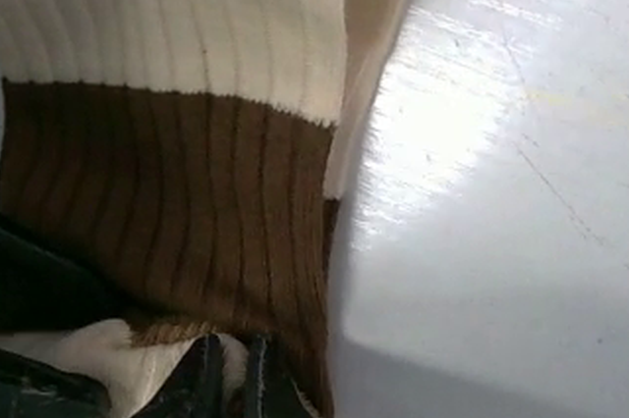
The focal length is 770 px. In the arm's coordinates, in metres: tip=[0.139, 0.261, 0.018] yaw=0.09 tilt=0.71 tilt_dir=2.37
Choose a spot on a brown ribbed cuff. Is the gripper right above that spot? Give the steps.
Brown ribbed cuff: at (185, 197)
Going straight down, the gripper lands at: (269, 333)
Gap right in the image ≈ -0.012 m
Gap up in the image ≈ 0.029 m
Image right, in the arm's axes = (cos(yaw), sin(yaw)) = (cos(0.09), sin(0.09)) = (0.996, 0.090)
Image up, in the arm's axes = (-sin(yaw), cos(yaw)) = (-0.090, 0.996)
Move = gap right * image right + gap up * image up = -0.012 * (0.996, 0.090) + 0.029 * (-0.090, 0.996) = (-0.015, 0.028) m
Goal = tip + move = (0.139, 0.261) + (-0.015, 0.028) = (0.124, 0.289) m
Distance to move = sqrt((-0.015)^2 + 0.028^2) = 0.032 m
Lined up (within 0.02 m)? 0.032 >= 0.02, so no
